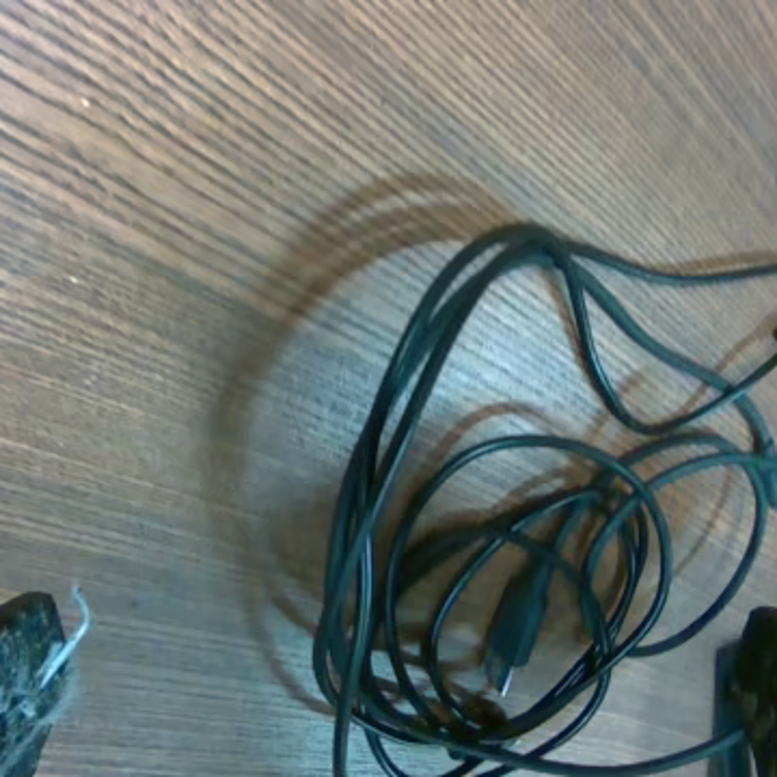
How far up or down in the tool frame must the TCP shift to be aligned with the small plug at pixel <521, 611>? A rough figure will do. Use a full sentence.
In the tool frame, the vertical correction needed to align with the small plug at pixel <521, 611> is 0.10 m down.
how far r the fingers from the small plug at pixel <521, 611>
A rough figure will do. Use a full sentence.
The distance separating the small plug at pixel <521, 611> from the fingertips is 0.15 m.
